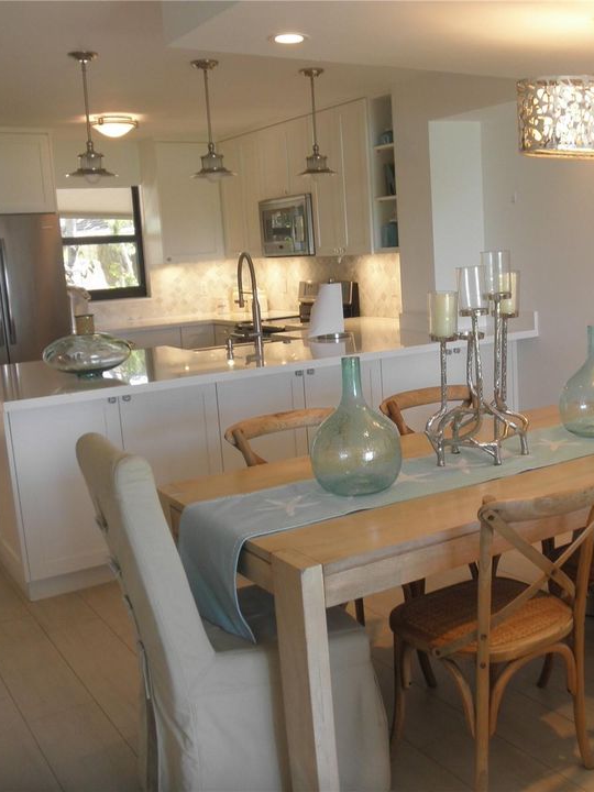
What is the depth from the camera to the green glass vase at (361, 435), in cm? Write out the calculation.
Edge pixels: (355, 356), (355, 496)
Physical size across the line of sight: about 37.9 cm
Size in pixels = 496 - 356 = 140 px
Focal length: about 890 px
Depth = focal length * physical size / size in pixels = 890 * 37.9 / 140 = 240.9 cm
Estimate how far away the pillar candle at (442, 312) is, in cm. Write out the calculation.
Edge pixels: (442, 291), (442, 340)
Physical size across the line of sight: about 14.0 cm
Size in pixels = 340 - 291 = 49 px
Depth = focal length * physical size / size in pixels = 890 * 14.0 / 49 = 254.3 cm
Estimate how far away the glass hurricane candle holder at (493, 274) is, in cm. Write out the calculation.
Edge pixels: (494, 250), (496, 298)
Physical size across the line of sight: about 14.9 cm
Size in pixels = sqrt((496 - 494)^2 + (298 - 250)^2) = 48 px
Depth = focal length * physical size / size in pixels = 890 * 14.9 / 48 = 276.3 cm
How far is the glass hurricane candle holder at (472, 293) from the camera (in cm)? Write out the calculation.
Edge pixels: (469, 266), (474, 313)
Physical size across the line of sight: about 14.1 cm
Size in pixels = sqrt((474 - 469)^2 + (313 - 266)^2) = 47 px
Depth = focal length * physical size / size in pixels = 890 * 14.1 / 47 = 267.0 cm
